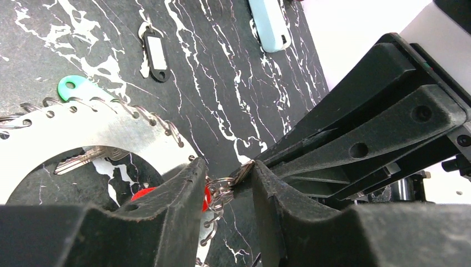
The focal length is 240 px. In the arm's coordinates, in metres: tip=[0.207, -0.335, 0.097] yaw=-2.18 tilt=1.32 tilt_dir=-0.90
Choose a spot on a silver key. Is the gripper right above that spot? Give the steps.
Silver key: at (99, 151)
Spot straight below the gripper: (155, 176)
Offset right in the image ≈ -0.047 m
Offset up in the image ≈ 0.012 m
Image right, in the arm's axes = (cos(yaw), sin(yaw)) = (cos(-2.18), sin(-2.18)) = (-0.572, -0.820)
Image up, in the arm's axes = (-sin(yaw), cos(yaw)) = (0.820, -0.572)
Move = offset right × image right + offset up × image up = -0.047 × (-0.572, -0.820) + 0.012 × (0.820, -0.572) = (0.037, 0.032) m
Target = tip + move = (0.207, -0.335) + (0.037, 0.032) = (0.244, -0.303) m
Length of the move = √(0.037² + 0.032²) = 0.049 m
Lined up (within 0.02 m)? 0.049 ≥ 0.02, so no
